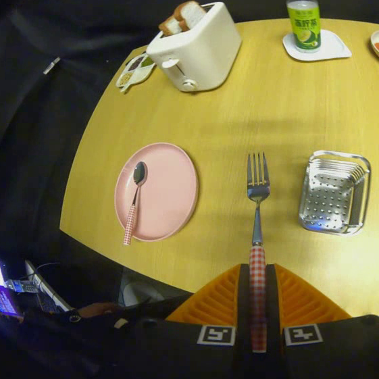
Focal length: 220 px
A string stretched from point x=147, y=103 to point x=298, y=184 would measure 46.8cm.
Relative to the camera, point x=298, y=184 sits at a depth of 31.3cm.
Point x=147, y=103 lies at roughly 56.7cm from the camera.
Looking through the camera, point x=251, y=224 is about 34.2cm away.
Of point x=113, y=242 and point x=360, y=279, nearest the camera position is point x=360, y=279.
